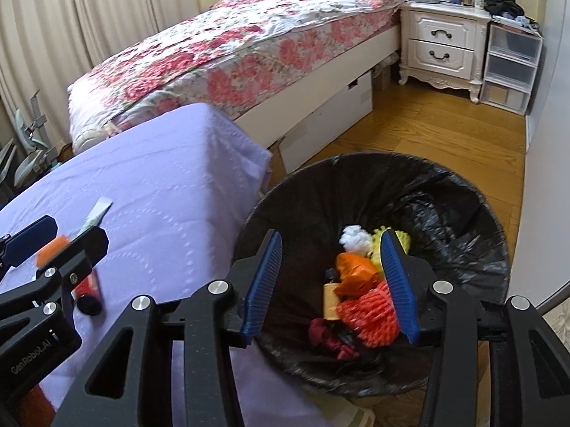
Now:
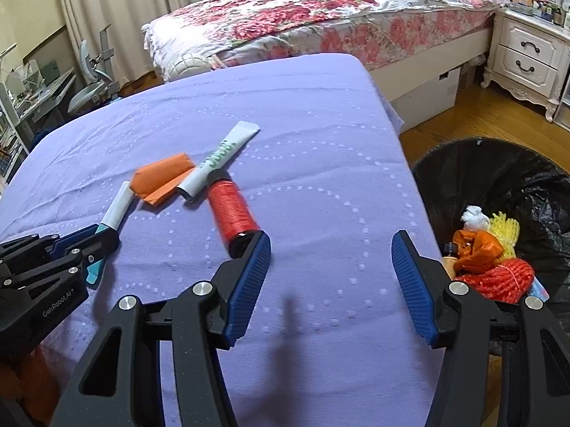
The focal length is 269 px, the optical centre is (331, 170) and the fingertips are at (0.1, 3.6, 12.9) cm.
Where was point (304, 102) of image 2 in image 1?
[146, 169]
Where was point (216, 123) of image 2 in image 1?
[89, 200]
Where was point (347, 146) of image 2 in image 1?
[157, 211]
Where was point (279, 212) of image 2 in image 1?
[111, 276]
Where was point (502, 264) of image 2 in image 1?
[377, 287]
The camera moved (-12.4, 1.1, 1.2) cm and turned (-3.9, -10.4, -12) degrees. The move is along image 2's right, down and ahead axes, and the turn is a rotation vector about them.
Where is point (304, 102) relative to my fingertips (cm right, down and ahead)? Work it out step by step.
Same point in image 1: (146, 169)
Lens distortion: too large to triangulate
Estimated depth ~ 26.0 cm
Right of the camera ~ -2.7 cm
Down from the camera ~ -6.7 cm
From the fingertips = (right, down, depth) - fingertips = (-2.7, -6.7, 26.0) - (0.1, 3.6, 12.9) = (-2.8, -10.3, 13.1) cm
Would the fingertips close on that exact spot? no
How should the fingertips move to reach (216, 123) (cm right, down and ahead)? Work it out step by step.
Same point in image 1: (89, 200)
Lens distortion: too large to triangulate
Estimated depth ~ 25.5 cm
Right of the camera ~ -11.8 cm
Down from the camera ~ -4.8 cm
From the fingertips = (right, down, depth) - fingertips = (-11.8, -4.8, 25.5) - (0.1, 3.6, 12.9) = (-11.9, -8.4, 12.6) cm
Would the fingertips close on that exact spot? no
